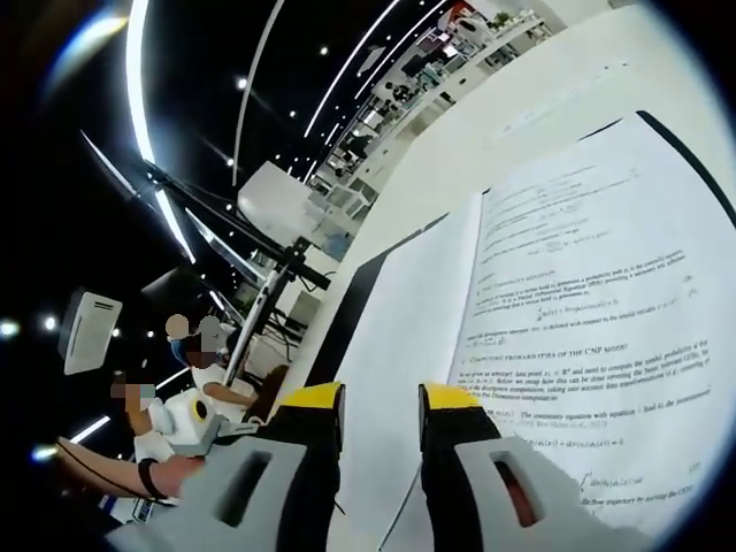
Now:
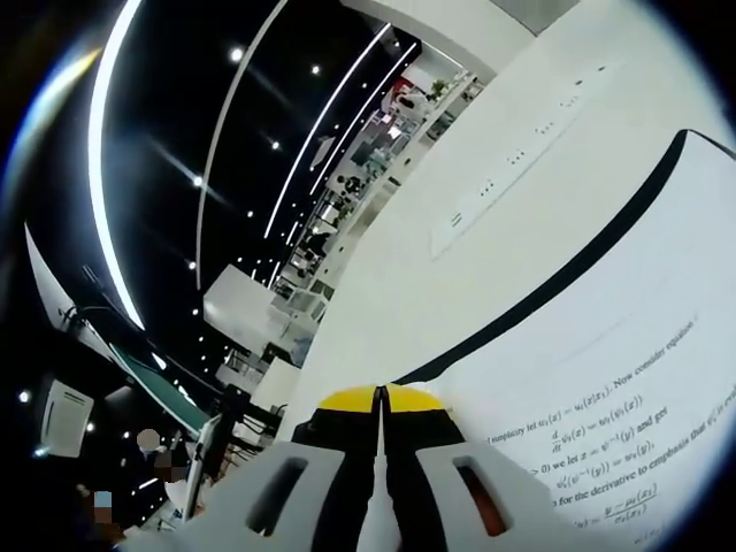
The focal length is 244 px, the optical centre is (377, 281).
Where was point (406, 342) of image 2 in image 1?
[477, 183]
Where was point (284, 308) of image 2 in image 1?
[321, 203]
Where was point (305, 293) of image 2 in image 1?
[343, 190]
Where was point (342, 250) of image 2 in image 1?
[386, 152]
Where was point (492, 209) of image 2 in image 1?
[533, 126]
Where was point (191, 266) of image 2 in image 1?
[229, 162]
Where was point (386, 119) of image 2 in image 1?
[443, 37]
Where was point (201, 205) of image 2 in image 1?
[243, 106]
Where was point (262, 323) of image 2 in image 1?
[296, 217]
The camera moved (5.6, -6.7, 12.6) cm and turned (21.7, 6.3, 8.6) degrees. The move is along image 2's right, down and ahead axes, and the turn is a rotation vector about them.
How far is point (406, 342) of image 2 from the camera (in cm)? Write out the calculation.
Same point in image 1: (477, 183)
Lens distortion: too large to triangulate
Estimated depth ≈ 16.5 cm
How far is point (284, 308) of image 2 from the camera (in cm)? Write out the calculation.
Same point in image 1: (321, 203)
Lens distortion: small
Corrected for the turn = (321, 203) rotated by (-21.7, -6.3, -8.6) degrees = (290, 308)
Parallax in x = 290 - 284 = 6 px, too small to triangulate
Estimated depth ≈ 346.8 cm
